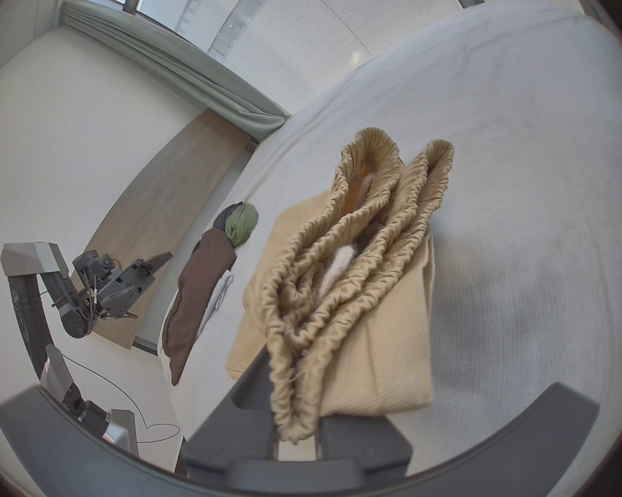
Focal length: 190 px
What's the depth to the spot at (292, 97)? 101.0 cm
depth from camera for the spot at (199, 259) 47.3 cm
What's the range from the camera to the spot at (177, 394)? 30.4 cm
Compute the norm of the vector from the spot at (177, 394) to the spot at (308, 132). 80.0 cm
